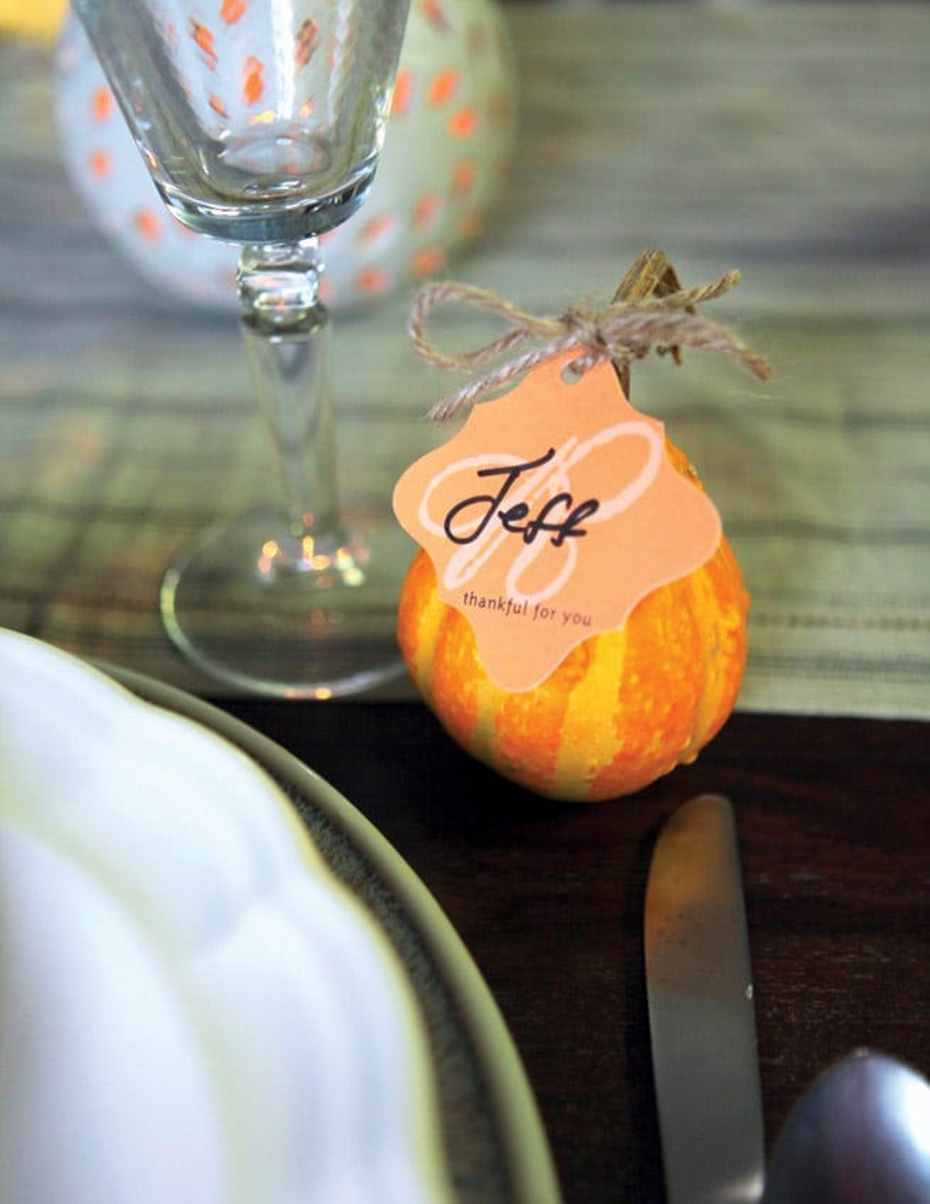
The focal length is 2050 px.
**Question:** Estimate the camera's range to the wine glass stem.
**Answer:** 49.3 centimeters.

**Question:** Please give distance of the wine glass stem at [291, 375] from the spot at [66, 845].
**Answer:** 16.5 centimeters.

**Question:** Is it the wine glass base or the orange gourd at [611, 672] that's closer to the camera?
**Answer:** The orange gourd.

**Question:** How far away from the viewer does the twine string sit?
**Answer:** 40.5 centimeters.

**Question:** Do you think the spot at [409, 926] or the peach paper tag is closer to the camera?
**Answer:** The spot at [409, 926].

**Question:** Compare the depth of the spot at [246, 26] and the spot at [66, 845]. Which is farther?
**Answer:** The spot at [246, 26].

